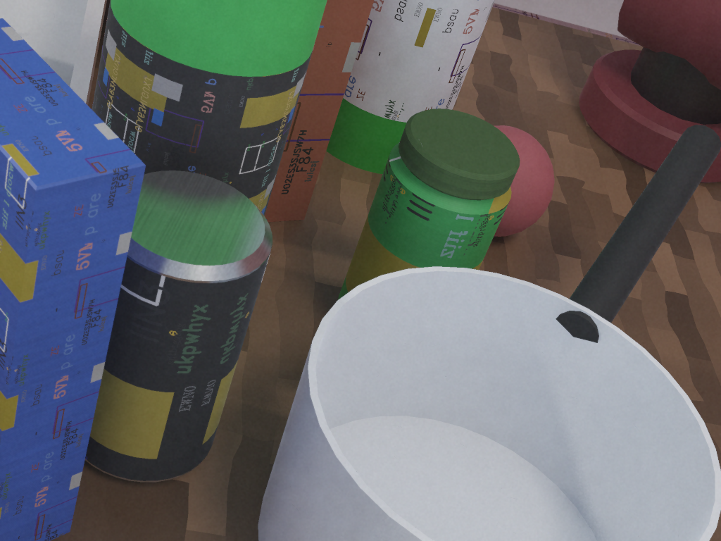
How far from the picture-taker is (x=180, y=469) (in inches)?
19.62

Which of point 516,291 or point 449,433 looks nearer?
point 516,291

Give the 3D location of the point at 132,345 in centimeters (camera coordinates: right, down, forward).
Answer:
(-8.7, 2.9, 44.7)

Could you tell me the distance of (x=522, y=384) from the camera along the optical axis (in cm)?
55.2

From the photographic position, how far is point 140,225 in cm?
43.4

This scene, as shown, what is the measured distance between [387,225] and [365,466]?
115 mm

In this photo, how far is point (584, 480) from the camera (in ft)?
1.797

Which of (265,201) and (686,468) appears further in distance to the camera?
(265,201)

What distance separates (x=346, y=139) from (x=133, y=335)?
0.313m

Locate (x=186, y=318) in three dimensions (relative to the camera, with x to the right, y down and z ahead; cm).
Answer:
(-6.5, 1.8, 43.7)

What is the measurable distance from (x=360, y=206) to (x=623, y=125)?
0.238 m

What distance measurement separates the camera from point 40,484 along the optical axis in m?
0.433

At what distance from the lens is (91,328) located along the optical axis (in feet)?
1.292

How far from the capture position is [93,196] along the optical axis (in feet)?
1.157

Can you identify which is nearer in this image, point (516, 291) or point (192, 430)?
point (192, 430)

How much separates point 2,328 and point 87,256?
0.124 feet

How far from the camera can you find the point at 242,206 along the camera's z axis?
46.1cm

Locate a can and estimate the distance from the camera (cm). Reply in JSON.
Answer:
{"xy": [177, 325], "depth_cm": 43.9}
